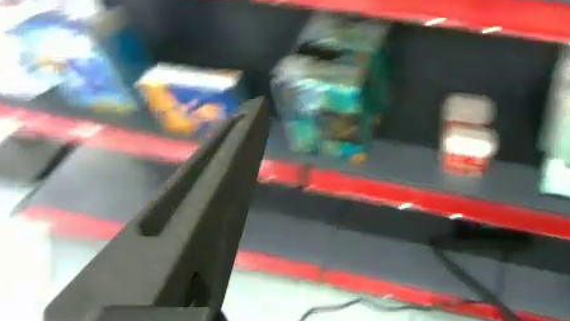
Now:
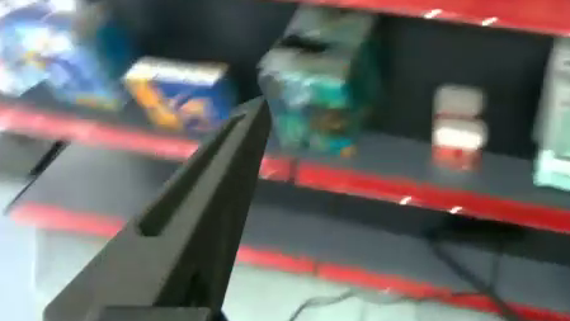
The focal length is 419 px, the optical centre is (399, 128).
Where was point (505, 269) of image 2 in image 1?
[511, 278]
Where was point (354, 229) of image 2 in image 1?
[360, 235]
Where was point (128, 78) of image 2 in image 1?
[142, 83]
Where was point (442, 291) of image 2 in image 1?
[447, 299]
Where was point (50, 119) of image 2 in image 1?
[59, 124]
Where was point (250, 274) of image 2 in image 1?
[258, 281]
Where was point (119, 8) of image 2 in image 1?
[137, 14]
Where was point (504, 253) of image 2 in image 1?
[510, 261]
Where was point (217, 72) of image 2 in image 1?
[230, 79]
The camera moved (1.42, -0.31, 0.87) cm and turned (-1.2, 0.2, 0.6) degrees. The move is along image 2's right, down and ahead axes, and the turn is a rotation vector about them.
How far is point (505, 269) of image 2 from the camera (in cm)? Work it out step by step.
Same point in image 1: (511, 278)
Lens distortion: small
Without the rotation = (511, 278) rotated by (1.2, -0.2, -0.6) degrees = (510, 267)
Shift in x = 510 − 505 = 5 px, too small to triangulate
Estimated depth ≈ 100.2 cm
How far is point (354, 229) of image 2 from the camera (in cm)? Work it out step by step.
Same point in image 1: (360, 235)
Lens distortion: small
Without the rotation = (360, 235) rotated by (1.2, -0.2, -0.6) degrees = (360, 226)
Shift in x = 360 − 354 = 6 px, too small to triangulate
Estimated depth ≈ 100.7 cm
